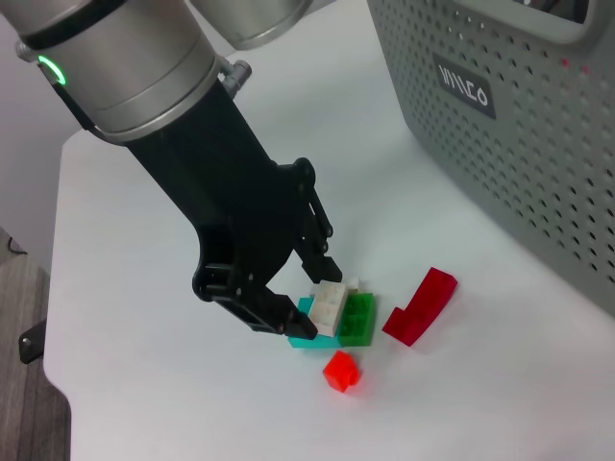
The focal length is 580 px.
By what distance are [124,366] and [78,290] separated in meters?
0.112

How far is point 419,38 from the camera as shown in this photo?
0.318m

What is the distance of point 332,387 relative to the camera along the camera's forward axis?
321 millimetres

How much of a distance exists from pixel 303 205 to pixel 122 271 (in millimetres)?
228

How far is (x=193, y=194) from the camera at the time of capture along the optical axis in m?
0.249

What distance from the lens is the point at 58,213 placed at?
1.901ft

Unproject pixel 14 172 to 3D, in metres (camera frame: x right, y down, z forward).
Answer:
(-0.365, -0.075, 0.719)

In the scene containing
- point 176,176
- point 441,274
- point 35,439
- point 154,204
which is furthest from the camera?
point 35,439

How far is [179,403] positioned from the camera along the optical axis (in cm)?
35.4

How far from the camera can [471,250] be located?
13.88 inches

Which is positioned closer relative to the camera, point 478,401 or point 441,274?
point 478,401

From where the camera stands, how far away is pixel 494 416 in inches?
10.91

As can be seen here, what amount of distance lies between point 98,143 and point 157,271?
0.269m

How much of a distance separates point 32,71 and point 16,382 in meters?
1.301

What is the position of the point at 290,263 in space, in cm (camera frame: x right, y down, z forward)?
(-1.6, 2.1, 40.4)

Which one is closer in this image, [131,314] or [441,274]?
[441,274]

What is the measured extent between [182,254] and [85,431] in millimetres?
145

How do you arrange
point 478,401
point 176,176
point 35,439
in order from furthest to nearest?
point 35,439 → point 478,401 → point 176,176

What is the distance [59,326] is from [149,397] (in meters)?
0.132

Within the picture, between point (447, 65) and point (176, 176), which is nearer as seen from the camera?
point (176, 176)

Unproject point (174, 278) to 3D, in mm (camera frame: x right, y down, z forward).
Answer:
(-105, 33, 440)

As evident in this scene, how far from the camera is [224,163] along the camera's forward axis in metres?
0.250

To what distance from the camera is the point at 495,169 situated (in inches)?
12.12
